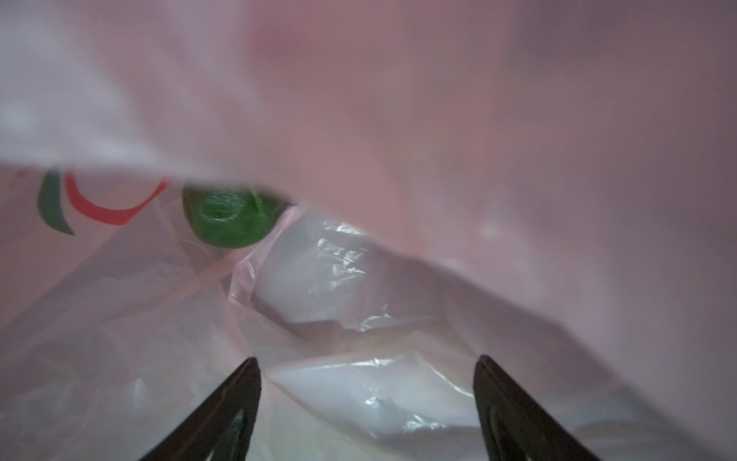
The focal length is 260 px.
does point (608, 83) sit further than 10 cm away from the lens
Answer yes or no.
Yes.
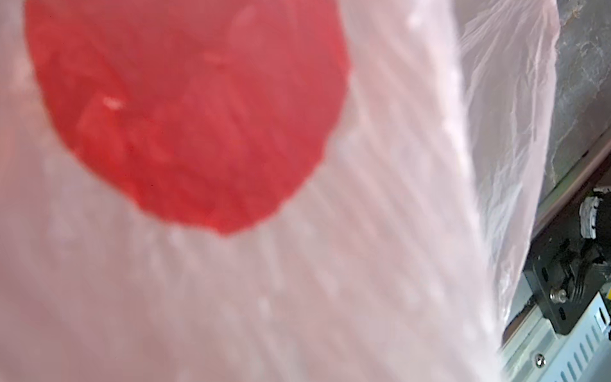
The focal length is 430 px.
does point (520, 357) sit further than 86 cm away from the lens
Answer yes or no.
No.
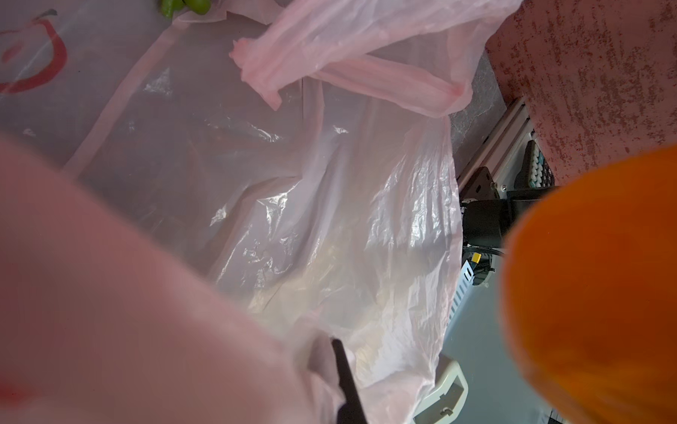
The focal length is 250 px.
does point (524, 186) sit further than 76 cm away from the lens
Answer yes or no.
No.
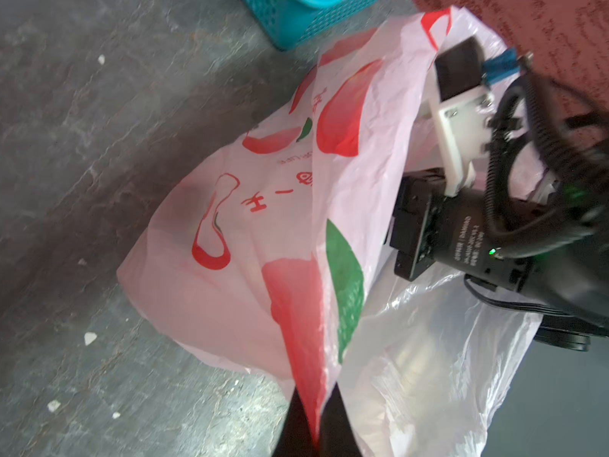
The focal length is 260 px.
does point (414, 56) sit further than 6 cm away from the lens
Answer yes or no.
Yes.
